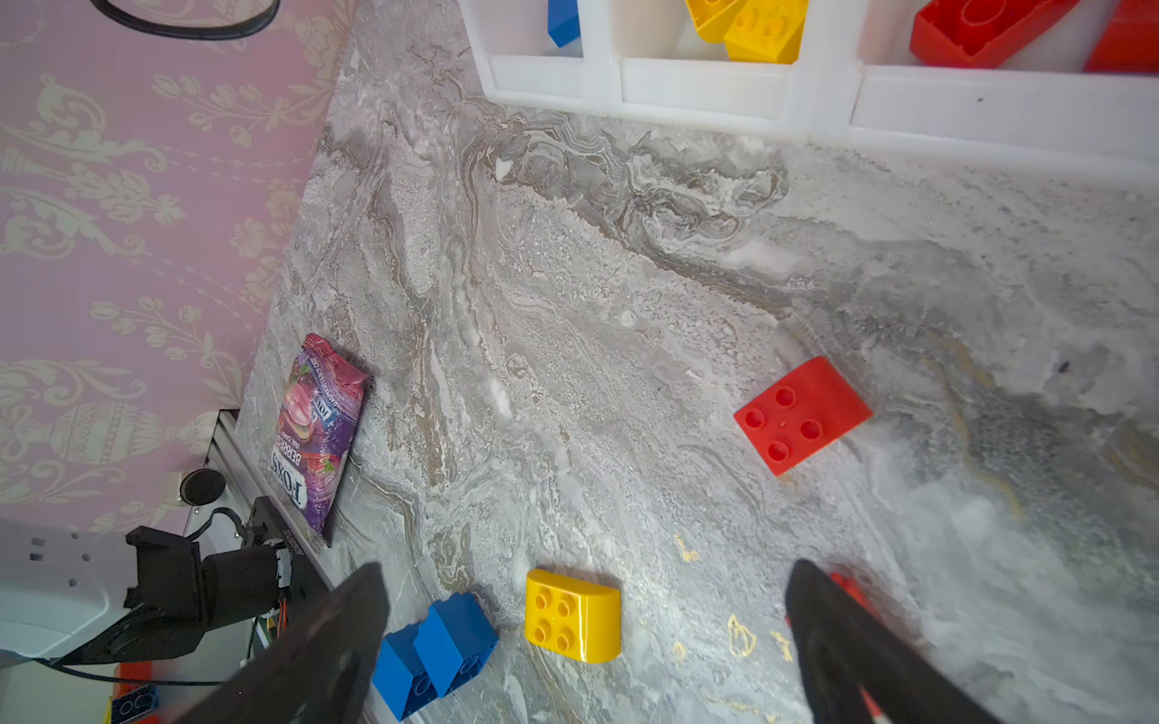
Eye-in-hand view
1. If the smooth-sided yellow square lego at (573, 609) is nudged a bit to the left in the camera view, does the horizontal gap between it and the red lego at (810, 408) shrink?
no
2. If the image is given a quarter turn clockwise, would the smooth-sided yellow square lego at (573, 609) end up below or above the red lego at (810, 408)?
above
